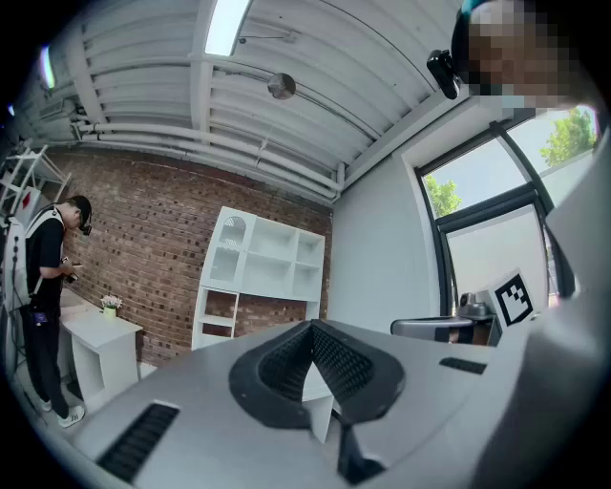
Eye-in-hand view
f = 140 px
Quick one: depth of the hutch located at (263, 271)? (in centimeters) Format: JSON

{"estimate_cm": 132.4}

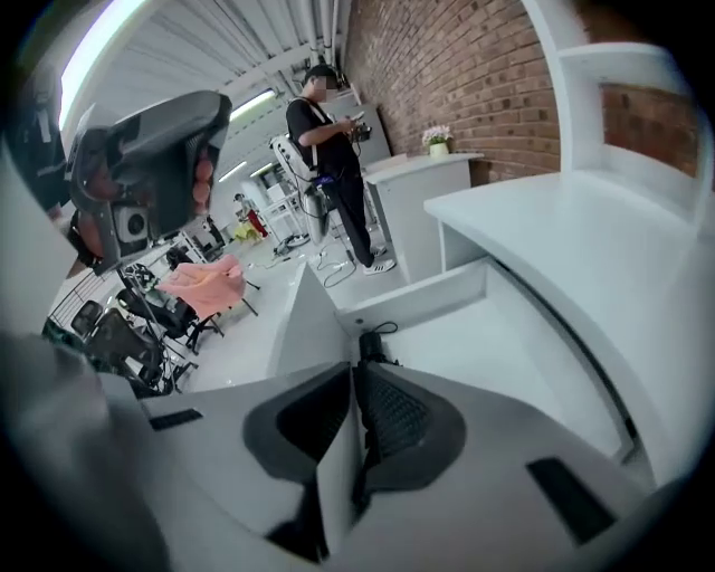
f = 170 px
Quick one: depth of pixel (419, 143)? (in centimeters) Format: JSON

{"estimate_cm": 115.4}

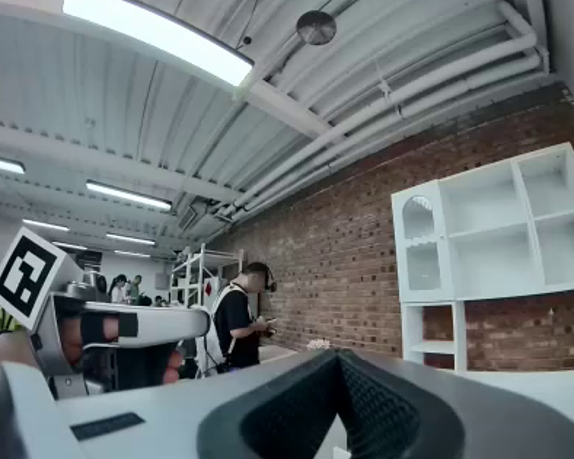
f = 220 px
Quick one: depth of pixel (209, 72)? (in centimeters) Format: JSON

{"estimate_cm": 117.9}

